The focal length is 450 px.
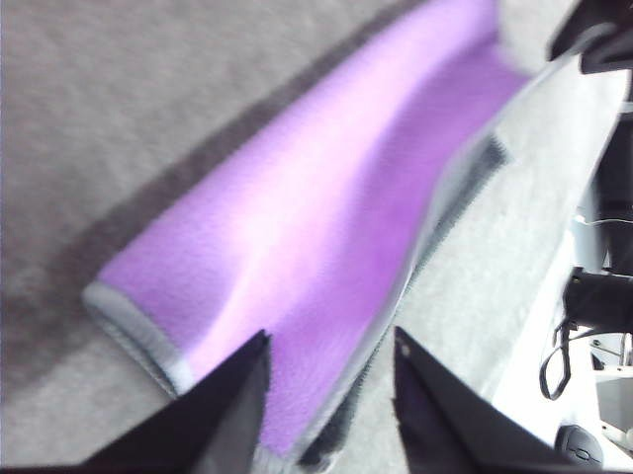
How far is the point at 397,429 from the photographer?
0.843ft

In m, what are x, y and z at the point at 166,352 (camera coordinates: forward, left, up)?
(0.122, 0.044, -0.031)

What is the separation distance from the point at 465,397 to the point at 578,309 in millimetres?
480

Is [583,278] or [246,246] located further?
[583,278]

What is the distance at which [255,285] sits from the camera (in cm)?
15.2

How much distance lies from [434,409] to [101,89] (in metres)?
0.12

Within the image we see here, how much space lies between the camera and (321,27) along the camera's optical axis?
187mm

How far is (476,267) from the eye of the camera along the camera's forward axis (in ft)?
1.06

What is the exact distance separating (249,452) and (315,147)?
0.11m

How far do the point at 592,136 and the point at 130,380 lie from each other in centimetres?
56.7

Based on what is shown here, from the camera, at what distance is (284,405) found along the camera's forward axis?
0.519ft

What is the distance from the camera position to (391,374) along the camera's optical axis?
248 mm

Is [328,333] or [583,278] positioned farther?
[583,278]

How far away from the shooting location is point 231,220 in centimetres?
13.8

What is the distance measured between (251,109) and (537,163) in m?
0.32

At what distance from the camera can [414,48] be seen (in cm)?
22.2

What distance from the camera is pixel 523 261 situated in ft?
1.29

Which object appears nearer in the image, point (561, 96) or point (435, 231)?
point (435, 231)

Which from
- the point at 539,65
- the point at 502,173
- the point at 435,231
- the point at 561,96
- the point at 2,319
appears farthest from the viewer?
the point at 561,96

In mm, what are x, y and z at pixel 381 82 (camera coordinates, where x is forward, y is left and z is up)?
(202, -23, 69)

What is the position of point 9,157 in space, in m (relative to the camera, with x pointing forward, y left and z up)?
(0.111, 0.079, 0.019)

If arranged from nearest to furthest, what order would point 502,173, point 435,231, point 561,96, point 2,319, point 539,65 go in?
point 2,319, point 435,231, point 502,173, point 539,65, point 561,96

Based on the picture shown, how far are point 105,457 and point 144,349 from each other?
0.05 meters
